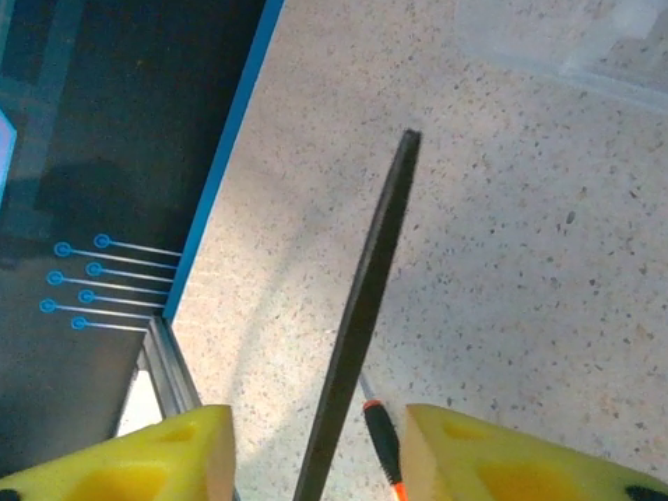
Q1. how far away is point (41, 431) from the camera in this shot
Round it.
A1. 68 centimetres.

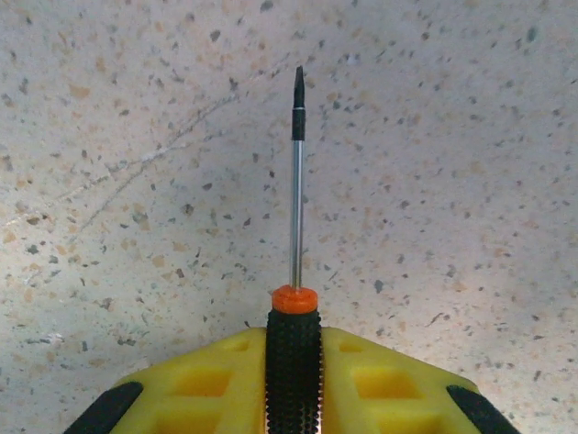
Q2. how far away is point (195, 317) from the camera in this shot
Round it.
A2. 11 centimetres.

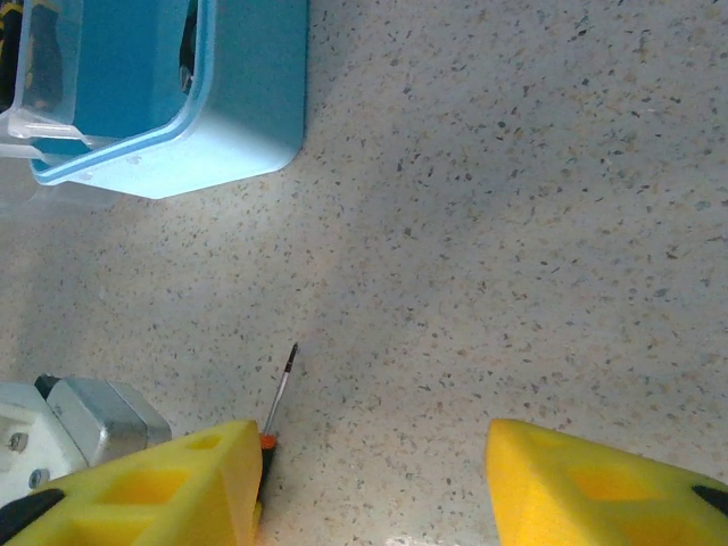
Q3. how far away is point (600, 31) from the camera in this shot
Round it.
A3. 17 centimetres.

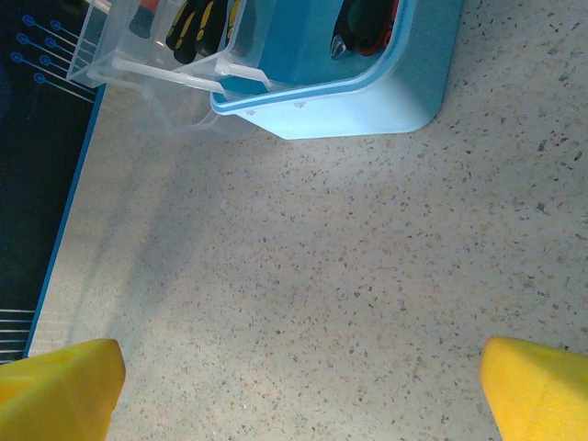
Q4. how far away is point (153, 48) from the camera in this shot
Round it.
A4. 26 centimetres.

